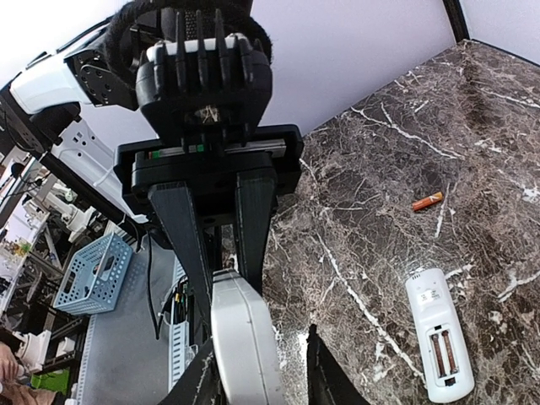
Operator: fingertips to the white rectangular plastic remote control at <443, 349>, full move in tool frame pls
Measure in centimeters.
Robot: 17 cm to the right; 13 cm down; 7 cm forward
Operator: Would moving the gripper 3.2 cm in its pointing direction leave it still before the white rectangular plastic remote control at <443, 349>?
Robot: yes
